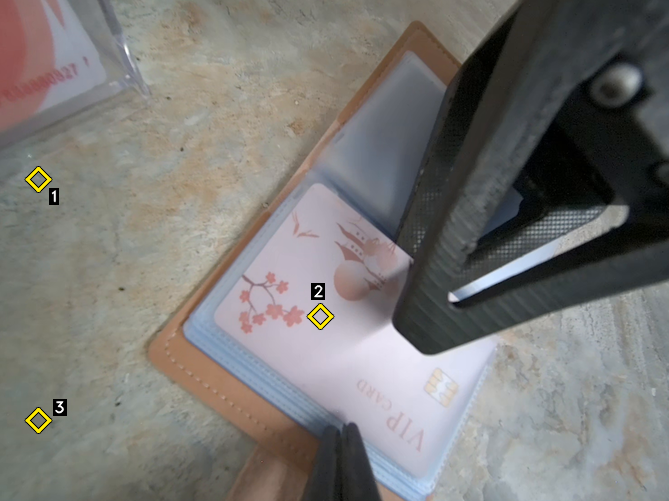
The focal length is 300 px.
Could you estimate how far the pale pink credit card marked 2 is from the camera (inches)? I'd say 3.9 inches.
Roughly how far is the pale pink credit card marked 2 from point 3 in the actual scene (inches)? Close to 2.9 inches.
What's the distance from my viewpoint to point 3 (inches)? Roughly 2.8 inches from the viewpoint.
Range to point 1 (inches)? It's about 3.5 inches away.
